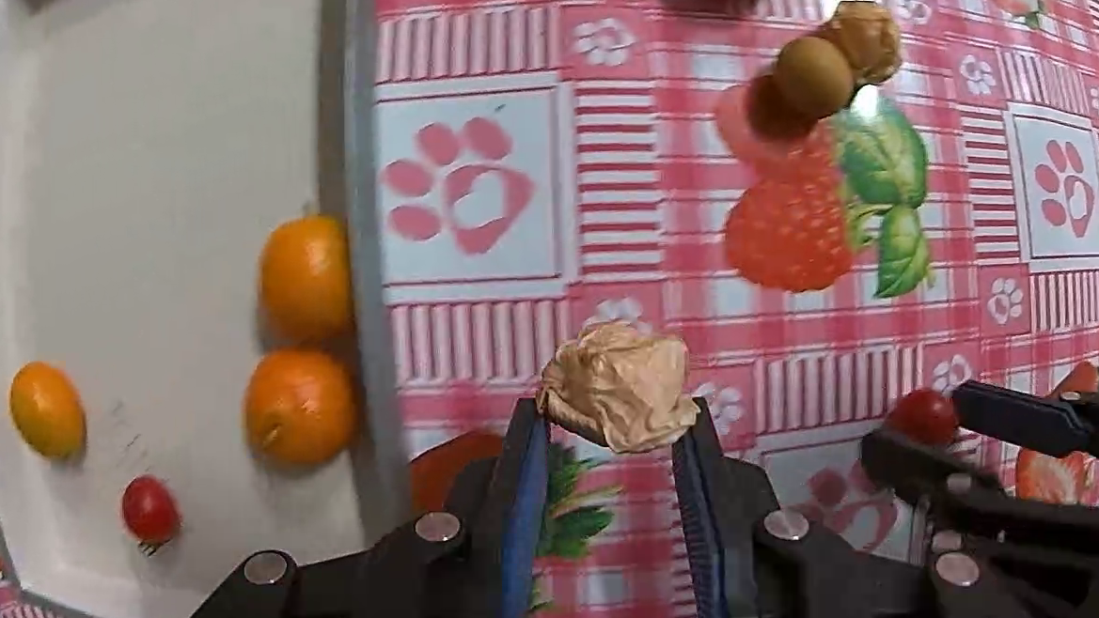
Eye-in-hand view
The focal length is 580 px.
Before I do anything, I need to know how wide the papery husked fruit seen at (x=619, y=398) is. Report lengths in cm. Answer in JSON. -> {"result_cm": 3.0}
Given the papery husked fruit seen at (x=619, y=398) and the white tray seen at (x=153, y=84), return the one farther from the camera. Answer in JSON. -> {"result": "white tray"}
